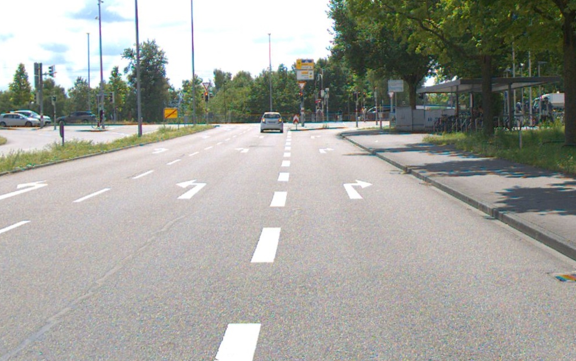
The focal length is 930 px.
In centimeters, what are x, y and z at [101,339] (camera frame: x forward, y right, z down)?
(672, -129, 105)

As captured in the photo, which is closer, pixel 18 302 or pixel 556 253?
pixel 18 302

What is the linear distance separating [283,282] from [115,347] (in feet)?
9.02

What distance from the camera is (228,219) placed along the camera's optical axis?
46.9ft

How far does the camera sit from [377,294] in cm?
823

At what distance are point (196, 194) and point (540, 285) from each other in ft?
36.6

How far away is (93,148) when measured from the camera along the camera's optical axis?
38610mm

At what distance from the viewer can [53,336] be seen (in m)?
6.90

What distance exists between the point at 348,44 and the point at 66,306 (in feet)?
186

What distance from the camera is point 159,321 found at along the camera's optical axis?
7.32 metres

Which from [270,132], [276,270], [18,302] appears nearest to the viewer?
[18,302]

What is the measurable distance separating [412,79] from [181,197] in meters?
48.0

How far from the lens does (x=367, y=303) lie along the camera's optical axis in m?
7.88

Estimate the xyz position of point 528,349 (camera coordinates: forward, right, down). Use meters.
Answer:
(6.20, 1.60, 1.07)

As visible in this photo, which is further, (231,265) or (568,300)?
(231,265)

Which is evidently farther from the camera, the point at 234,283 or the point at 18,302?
the point at 234,283

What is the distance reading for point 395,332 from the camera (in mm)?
6833

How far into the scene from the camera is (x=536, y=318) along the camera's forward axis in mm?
7148

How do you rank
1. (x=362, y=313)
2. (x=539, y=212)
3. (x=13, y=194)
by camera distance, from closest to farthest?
(x=362, y=313) → (x=539, y=212) → (x=13, y=194)

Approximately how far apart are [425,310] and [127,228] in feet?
22.0

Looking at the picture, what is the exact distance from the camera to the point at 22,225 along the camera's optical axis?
45.7ft

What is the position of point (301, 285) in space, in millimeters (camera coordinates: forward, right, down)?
(8860, 133, 939)

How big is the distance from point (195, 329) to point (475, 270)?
3431mm
